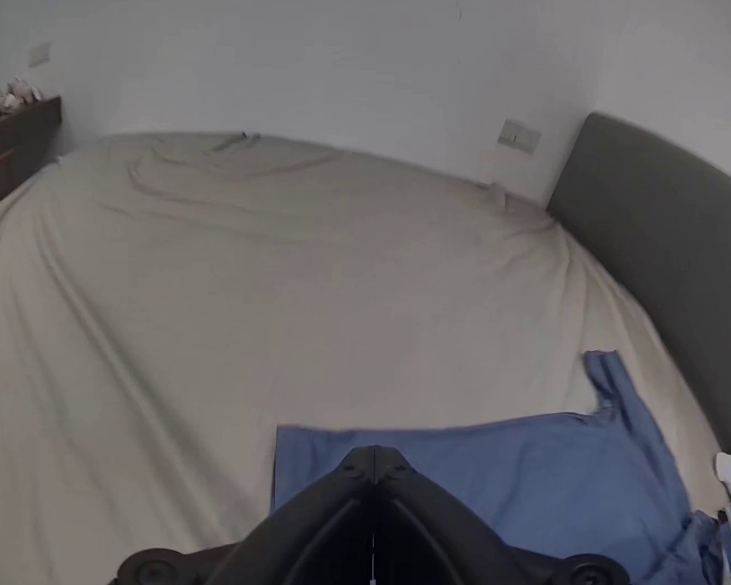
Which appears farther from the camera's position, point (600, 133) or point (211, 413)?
point (600, 133)

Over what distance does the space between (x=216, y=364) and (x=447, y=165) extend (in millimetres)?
1142

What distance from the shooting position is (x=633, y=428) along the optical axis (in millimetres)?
350

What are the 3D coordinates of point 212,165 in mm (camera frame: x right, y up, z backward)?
(-430, 364, -784)

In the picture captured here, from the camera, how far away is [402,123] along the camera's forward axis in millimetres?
1063

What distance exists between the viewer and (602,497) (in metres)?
0.268

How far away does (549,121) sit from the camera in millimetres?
1023

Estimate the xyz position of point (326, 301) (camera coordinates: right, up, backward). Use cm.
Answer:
(-5.7, -1.2, -45.2)

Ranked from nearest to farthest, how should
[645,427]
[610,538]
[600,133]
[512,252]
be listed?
[610,538] → [645,427] → [512,252] → [600,133]

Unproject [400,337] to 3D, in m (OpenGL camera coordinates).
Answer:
(0.048, -0.062, -0.426)

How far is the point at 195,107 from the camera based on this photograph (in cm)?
95.9

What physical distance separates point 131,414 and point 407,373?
322 millimetres

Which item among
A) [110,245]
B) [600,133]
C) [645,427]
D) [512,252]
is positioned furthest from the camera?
[600,133]

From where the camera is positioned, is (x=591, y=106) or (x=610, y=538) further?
(x=591, y=106)

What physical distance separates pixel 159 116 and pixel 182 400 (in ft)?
4.012

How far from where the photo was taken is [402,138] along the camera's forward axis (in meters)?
1.101

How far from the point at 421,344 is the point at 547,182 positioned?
3.948 feet

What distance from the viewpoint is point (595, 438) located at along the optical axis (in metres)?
0.336

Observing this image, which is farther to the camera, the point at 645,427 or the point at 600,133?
the point at 600,133

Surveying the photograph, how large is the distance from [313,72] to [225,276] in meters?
0.890

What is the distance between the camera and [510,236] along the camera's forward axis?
82.5 cm

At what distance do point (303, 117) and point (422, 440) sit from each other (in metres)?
1.118

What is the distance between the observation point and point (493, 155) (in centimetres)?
113.8
